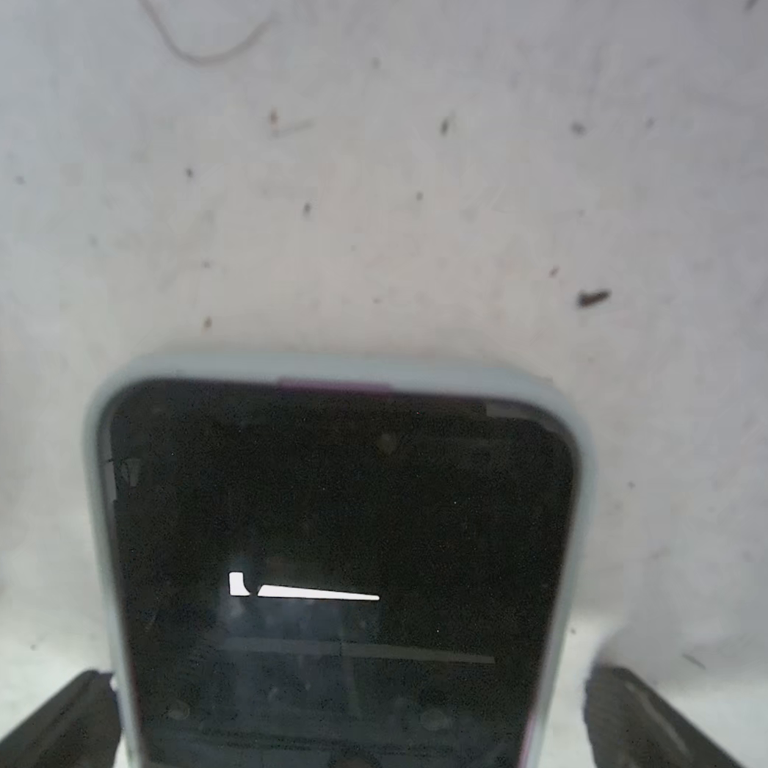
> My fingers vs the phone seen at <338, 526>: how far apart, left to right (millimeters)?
Left 4 millimetres
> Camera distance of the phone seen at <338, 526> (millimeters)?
About 80 millimetres
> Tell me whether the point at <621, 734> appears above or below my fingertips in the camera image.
Below
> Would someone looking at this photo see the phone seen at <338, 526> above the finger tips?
Yes
